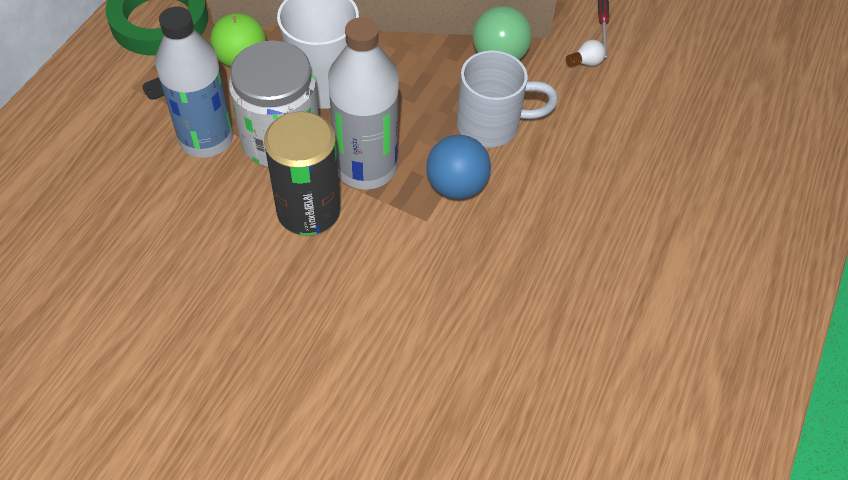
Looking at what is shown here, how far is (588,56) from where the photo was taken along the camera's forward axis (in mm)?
1063

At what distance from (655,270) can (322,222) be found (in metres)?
0.338

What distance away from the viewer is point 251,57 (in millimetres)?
923

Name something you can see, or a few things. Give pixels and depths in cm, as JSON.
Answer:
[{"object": "bottle", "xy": [364, 108], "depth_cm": 86.9}, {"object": "screwdriver", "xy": [603, 19], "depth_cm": 111.2}]

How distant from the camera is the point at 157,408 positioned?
837mm

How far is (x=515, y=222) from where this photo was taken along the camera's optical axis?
0.961 meters

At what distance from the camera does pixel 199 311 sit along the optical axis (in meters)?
0.892

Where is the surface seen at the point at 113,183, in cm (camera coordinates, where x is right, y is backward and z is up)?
(-32.5, -97.1, 5.9)

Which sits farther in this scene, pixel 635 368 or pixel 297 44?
pixel 297 44

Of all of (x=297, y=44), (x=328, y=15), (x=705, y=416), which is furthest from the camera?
(x=328, y=15)

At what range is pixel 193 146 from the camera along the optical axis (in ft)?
3.208

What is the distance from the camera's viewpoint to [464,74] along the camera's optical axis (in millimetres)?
980

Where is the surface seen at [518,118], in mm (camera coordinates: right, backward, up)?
(102, -1000, 131)

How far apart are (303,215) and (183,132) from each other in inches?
6.58

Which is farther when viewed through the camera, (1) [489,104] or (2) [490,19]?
(2) [490,19]

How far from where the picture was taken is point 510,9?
1039mm

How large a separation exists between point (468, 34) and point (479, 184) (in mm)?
253

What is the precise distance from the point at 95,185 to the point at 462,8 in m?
0.453
